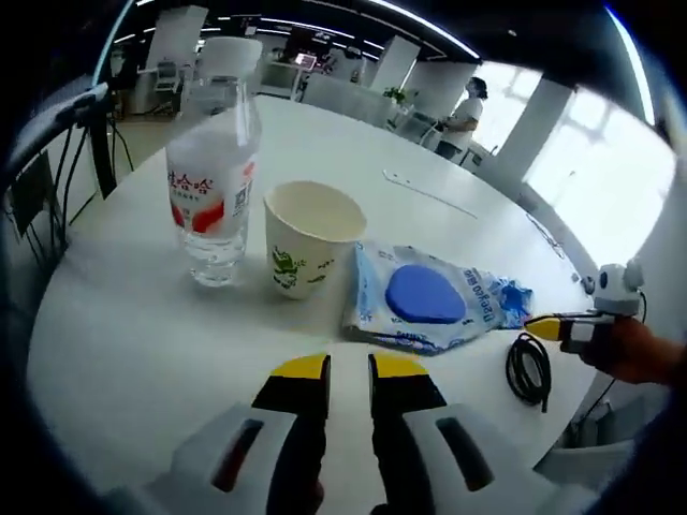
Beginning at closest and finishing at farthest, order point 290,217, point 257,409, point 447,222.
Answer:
point 257,409
point 290,217
point 447,222

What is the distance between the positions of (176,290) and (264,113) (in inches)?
24.16

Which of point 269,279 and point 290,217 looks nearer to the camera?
point 290,217

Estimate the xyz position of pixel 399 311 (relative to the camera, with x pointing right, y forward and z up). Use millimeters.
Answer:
(47, 211, -54)

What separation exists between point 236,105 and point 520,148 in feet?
11.604

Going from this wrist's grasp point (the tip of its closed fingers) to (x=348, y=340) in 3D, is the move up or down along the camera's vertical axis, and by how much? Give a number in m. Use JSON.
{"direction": "down", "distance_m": 0.021}

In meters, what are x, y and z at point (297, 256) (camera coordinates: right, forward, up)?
(-0.035, 0.148, -0.001)

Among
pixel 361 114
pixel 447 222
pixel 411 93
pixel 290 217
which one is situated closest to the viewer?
pixel 290 217

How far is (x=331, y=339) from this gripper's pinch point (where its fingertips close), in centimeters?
5.7

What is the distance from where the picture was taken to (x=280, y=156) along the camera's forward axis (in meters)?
0.367

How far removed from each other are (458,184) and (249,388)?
0.842m

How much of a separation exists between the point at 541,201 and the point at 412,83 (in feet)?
16.272

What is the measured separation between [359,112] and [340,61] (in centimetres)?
184.0

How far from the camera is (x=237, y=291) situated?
173mm

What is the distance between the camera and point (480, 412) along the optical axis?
0.164m

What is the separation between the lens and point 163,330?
0.121 meters

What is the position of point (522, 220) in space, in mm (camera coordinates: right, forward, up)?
(893, 924, 184)

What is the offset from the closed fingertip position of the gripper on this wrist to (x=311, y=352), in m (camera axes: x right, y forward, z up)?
(-0.027, 0.039, -0.024)

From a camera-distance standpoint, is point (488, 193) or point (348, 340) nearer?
point (348, 340)

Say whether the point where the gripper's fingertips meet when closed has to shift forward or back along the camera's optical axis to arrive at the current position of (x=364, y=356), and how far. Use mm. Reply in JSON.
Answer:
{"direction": "forward", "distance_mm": 52}

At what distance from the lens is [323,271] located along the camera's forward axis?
16.4 centimetres

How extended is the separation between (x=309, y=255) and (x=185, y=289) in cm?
11.5

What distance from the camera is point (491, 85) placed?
2659 millimetres

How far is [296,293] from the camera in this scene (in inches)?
7.14

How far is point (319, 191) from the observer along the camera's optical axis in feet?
0.578

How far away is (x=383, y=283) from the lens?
0.746ft

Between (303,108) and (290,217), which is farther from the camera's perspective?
(303,108)
